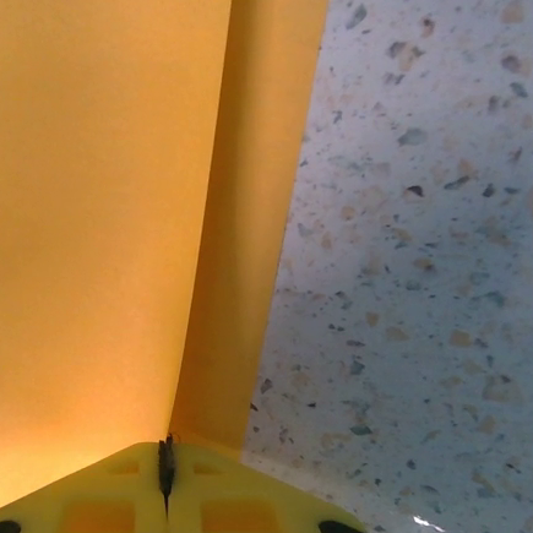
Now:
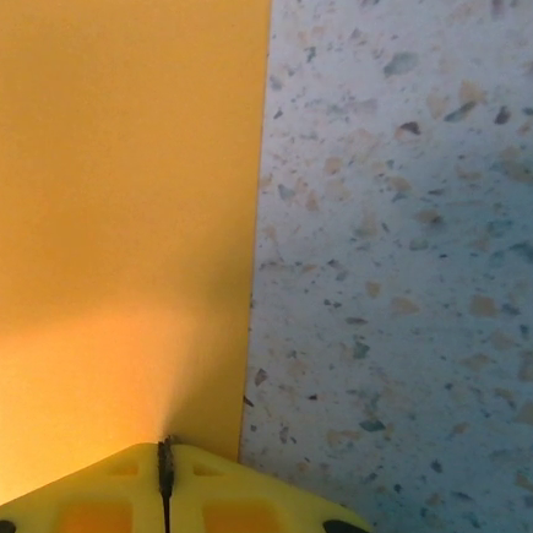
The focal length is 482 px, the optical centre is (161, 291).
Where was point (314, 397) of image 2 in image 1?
[313, 405]
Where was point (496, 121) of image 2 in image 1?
[484, 194]
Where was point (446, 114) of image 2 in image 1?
[445, 183]
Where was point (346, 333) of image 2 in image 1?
[345, 353]
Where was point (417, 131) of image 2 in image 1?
[421, 194]
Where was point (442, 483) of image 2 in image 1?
[414, 478]
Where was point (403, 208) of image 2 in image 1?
[404, 255]
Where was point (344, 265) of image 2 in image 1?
[350, 296]
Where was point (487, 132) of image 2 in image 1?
[476, 202]
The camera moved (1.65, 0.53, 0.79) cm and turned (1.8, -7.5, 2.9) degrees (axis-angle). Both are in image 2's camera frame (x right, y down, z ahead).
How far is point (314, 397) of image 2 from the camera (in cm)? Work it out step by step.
Match in image 1: (313, 405)
Lens distortion: small
With the camera's turn undone = (313, 405) rotated by (-1.8, 7.5, -2.9) degrees = (394, 418)
Parallax in x = 394 - 314 = 80 px
Pixels from centre = 394 - 161 = 233 px
Depth = (focal length * move right - pixels from centre * move ahead) / parallax = (482 * 1.65 - 233 * 0.79) / 80 = (795.3 - 184.07) / 80 = 611.23 / 80 = 7.6 cm
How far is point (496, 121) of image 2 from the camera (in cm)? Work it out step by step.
Match in image 1: (484, 194)
Lens distortion: too large to triangulate
Depth: about 5.7 cm
